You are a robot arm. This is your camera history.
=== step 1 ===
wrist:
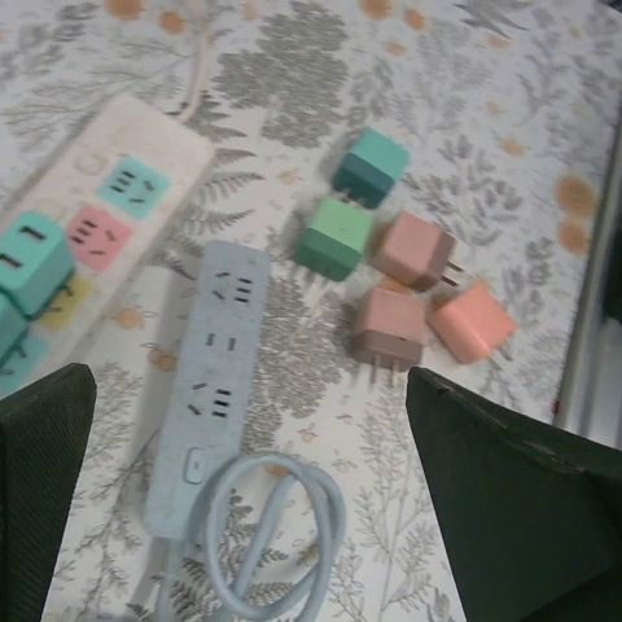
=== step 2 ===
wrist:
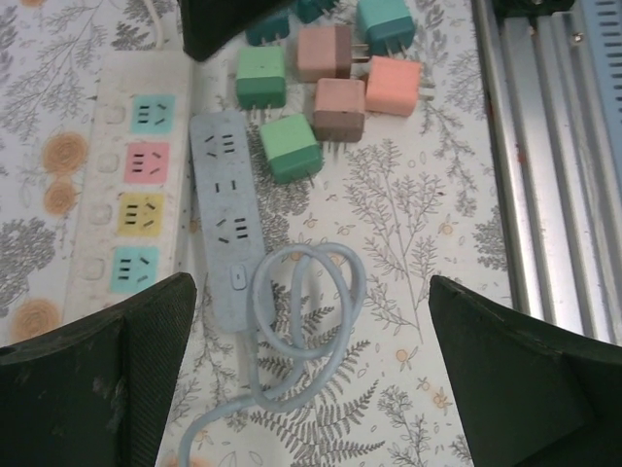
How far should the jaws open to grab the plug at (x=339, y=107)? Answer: Roughly 4 cm.
